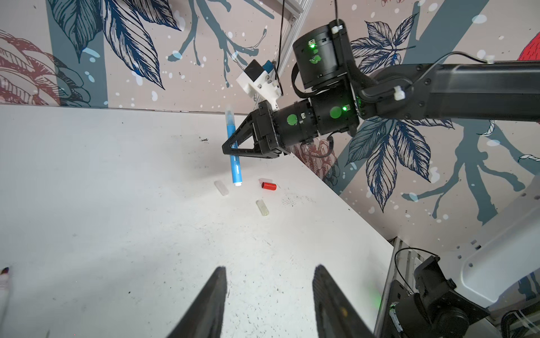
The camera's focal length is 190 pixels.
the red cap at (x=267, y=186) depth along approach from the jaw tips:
371 millimeters
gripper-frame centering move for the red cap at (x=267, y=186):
1 millimeter right, 188 millimeters down
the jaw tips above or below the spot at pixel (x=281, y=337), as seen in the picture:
above
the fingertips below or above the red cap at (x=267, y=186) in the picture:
below
